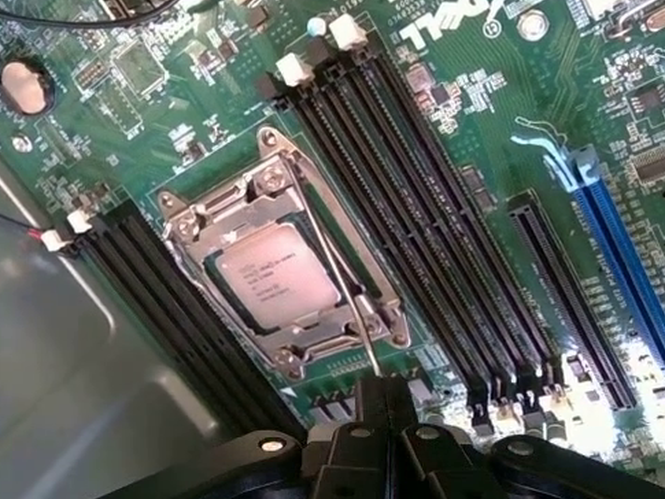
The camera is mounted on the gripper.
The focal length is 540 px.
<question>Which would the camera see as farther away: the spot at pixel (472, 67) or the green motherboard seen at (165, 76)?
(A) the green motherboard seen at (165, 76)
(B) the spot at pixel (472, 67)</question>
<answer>(A)</answer>
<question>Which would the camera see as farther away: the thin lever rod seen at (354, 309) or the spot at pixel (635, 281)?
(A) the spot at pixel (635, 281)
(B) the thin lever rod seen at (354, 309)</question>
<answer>(B)</answer>
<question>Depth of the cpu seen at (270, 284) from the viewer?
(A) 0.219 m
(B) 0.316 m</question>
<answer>(A)</answer>
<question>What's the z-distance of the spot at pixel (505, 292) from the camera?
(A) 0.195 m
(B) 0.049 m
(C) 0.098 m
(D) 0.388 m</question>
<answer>(A)</answer>
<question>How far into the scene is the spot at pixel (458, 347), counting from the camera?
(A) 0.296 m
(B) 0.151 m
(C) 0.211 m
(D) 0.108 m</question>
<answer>(C)</answer>
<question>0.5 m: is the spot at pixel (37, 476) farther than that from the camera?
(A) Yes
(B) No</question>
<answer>(B)</answer>
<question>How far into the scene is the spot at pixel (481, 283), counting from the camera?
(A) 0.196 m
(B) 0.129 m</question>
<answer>(A)</answer>
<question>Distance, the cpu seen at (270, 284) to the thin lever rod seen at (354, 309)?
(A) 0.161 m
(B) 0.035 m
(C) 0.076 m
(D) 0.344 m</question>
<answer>(B)</answer>
